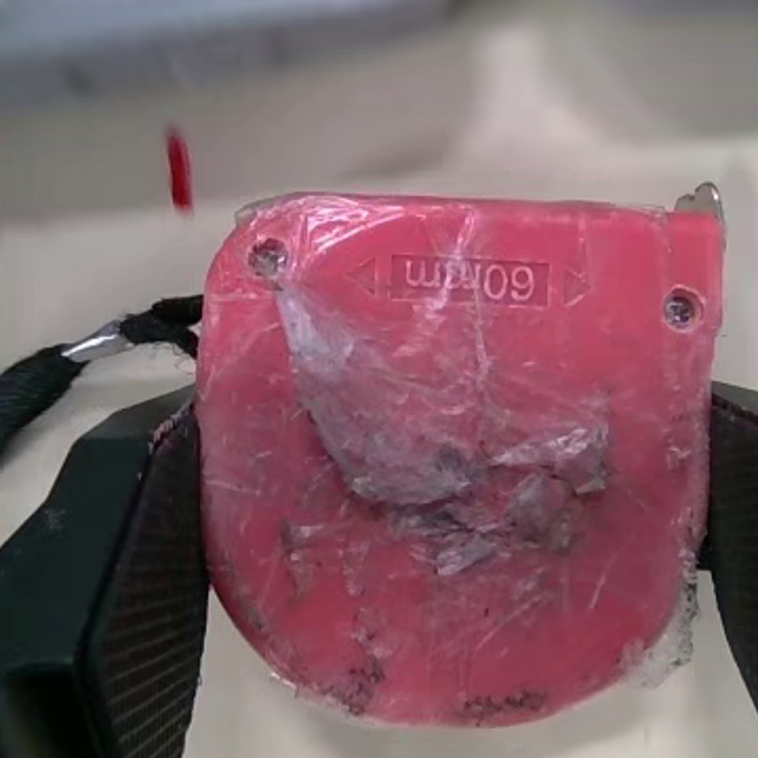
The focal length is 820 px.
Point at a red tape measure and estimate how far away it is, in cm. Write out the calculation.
Position in the image: (460, 487)
Edge pixels: (456, 198), (470, 725)
Size in pixels = √((470 − 456)² + (725 − 198)²) = 527 px
True size ≈ 5.6 cm
Depth = focal length × true size ÷ size in pixels = 820 × 5.6 ÷ 527 = 8.7 cm
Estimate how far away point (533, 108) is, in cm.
10.6
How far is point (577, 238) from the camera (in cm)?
8.7
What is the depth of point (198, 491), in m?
0.09
